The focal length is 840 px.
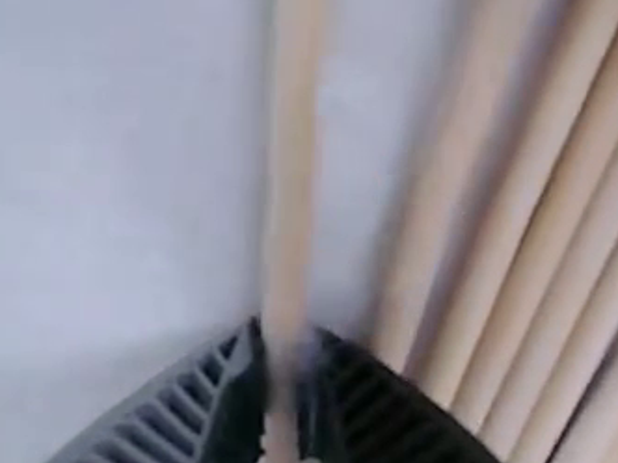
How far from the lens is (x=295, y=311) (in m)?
0.119

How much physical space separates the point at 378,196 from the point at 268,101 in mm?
20

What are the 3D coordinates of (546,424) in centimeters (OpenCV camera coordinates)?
(3.5, 2.9, 12.6)

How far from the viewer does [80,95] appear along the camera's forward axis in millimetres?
105

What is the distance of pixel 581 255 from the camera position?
0.112 metres

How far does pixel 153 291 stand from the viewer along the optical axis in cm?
11.9

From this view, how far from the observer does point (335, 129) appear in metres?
0.108

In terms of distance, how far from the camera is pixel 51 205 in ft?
0.368

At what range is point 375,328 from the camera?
123 millimetres

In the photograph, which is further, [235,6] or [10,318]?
[10,318]

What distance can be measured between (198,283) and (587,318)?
2.16 inches

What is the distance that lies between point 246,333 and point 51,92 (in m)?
0.042

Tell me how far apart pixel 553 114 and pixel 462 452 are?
42 millimetres

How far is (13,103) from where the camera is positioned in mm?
106

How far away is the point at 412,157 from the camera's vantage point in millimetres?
111

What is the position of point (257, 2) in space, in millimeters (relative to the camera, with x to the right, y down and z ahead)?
(-6, -27, 99)

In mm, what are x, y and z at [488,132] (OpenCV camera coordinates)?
(23, -13, 107)

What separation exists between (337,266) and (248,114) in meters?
0.026

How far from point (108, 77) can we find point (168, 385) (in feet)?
0.132
